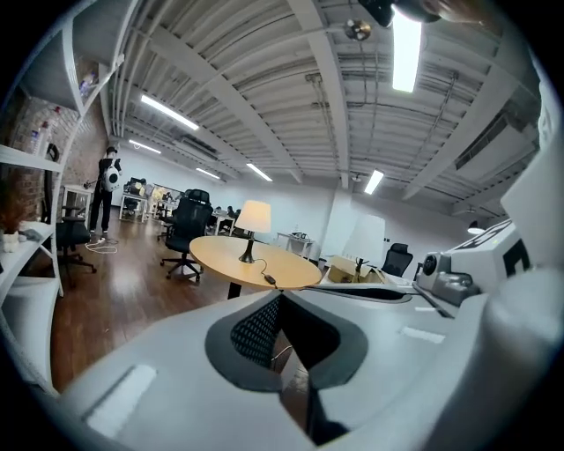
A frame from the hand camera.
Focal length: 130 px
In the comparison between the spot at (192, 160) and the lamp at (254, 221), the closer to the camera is the lamp at (254, 221).
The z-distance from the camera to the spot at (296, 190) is 4.9 m.
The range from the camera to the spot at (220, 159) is 4.7 m.
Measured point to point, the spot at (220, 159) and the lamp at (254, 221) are 5.3 m apart.
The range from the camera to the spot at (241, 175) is 6.0 m.
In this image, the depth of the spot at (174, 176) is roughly 4.3 m.
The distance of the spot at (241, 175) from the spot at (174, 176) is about 2.9 m.
